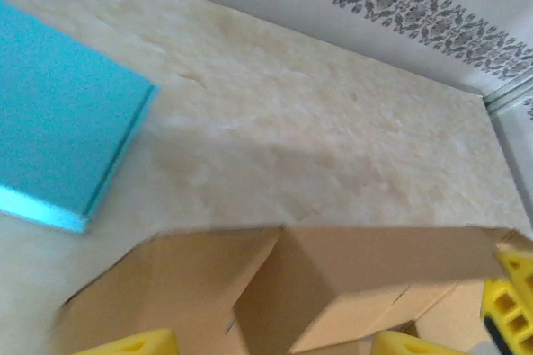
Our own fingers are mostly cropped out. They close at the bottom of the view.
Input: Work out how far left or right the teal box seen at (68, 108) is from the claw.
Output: 5.7 inches to the left, roughly.
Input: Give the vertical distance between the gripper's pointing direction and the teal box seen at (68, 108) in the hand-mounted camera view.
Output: Around 1.3 inches up, I think.
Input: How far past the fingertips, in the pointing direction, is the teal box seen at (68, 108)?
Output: 7.2 inches more.
